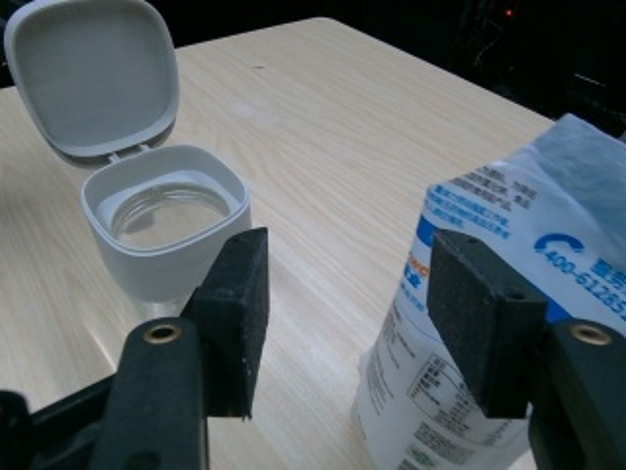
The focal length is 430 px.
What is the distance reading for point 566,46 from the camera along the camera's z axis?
1.58 m

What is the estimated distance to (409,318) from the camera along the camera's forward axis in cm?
14.7

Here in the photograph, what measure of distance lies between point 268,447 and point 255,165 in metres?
0.25

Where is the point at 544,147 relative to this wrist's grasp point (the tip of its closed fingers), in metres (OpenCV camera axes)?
(0.055, -0.030, 0.004)

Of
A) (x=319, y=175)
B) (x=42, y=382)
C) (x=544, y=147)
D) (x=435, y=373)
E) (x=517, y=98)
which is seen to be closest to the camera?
(x=544, y=147)

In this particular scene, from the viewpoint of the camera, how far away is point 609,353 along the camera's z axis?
0.205 ft

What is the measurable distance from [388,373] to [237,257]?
10.7 centimetres

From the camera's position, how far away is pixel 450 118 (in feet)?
1.62

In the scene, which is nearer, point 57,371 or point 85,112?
point 85,112

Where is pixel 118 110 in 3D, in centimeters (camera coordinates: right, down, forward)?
(-10.4, -6.7, 22.7)

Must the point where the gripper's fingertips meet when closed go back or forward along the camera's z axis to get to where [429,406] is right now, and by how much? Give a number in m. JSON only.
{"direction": "forward", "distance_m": 0.041}

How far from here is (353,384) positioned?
0.26 meters

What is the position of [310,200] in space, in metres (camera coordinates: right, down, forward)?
(-0.003, -0.030, 0.372)

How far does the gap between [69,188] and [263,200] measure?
0.17 meters

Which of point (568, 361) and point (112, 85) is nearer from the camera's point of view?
point (568, 361)

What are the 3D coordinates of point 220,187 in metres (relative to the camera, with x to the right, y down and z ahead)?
(-0.052, -0.027, 0.237)

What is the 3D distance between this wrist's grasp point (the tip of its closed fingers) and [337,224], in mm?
242

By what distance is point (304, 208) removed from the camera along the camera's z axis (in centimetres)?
36.5

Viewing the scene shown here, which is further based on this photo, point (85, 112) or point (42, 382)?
point (42, 382)

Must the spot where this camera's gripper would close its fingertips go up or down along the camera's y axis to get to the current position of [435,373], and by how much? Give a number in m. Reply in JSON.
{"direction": "down", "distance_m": 0.041}

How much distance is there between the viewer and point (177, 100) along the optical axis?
0.24m

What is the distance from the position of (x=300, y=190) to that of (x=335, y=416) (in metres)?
0.20

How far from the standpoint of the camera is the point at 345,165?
1.357 ft

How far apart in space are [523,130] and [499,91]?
153.1 centimetres

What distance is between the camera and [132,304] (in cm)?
28.4

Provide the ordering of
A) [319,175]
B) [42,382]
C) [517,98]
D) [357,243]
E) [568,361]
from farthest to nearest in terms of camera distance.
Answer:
[517,98]
[319,175]
[357,243]
[42,382]
[568,361]

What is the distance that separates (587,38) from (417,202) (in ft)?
5.19
